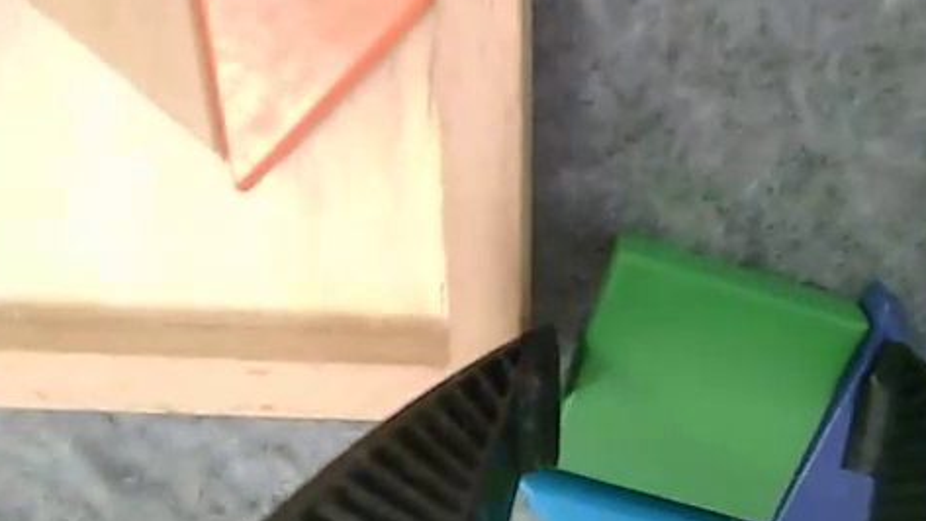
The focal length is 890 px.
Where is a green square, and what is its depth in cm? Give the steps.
Location: (711, 361)
Edges: (579, 347), (822, 416)
Span in pixels = √((822 - 579)² + (416 - 347)²) = 253 px
Actual span ≈ 3.7 cm
Depth = focal length · actual span / span in pixels = 890 · 3.7 / 253 = 13.0 cm
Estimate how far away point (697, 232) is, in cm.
12.2
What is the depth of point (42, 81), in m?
0.12
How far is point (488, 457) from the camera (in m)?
0.10
